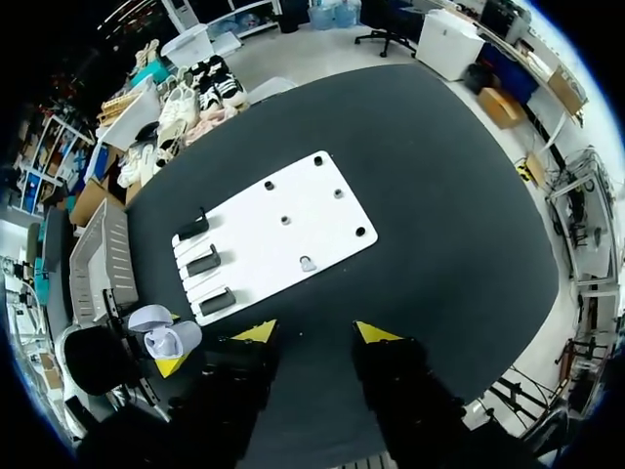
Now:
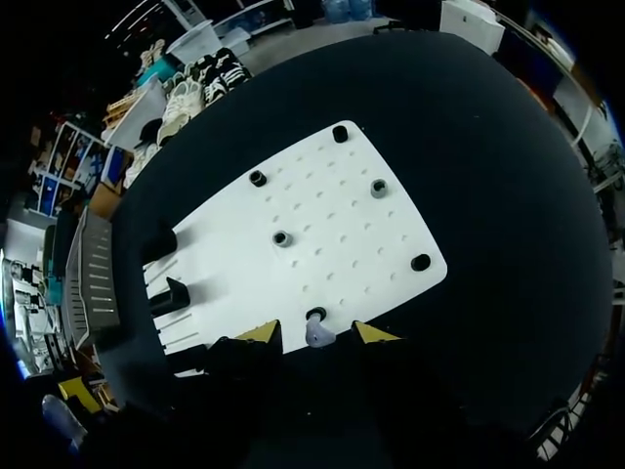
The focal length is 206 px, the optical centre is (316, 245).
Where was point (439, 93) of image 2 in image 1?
[387, 127]
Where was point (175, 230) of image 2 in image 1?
[207, 215]
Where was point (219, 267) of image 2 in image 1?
[243, 238]
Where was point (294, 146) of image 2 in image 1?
[290, 166]
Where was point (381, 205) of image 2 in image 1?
[339, 202]
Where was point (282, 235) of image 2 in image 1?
[285, 218]
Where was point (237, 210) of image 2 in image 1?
[255, 204]
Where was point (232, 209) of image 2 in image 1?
[252, 203]
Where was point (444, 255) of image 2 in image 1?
[376, 229]
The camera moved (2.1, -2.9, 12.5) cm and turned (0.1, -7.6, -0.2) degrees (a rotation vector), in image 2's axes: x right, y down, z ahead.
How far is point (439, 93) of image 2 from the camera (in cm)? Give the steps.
In image 1: (387, 127)
Lens distortion: too large to triangulate
Depth by eye ≈ 15.5 cm
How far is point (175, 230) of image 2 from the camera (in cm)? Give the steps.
In image 1: (207, 215)
Lens distortion: too large to triangulate
Depth by eye ≈ 19.1 cm
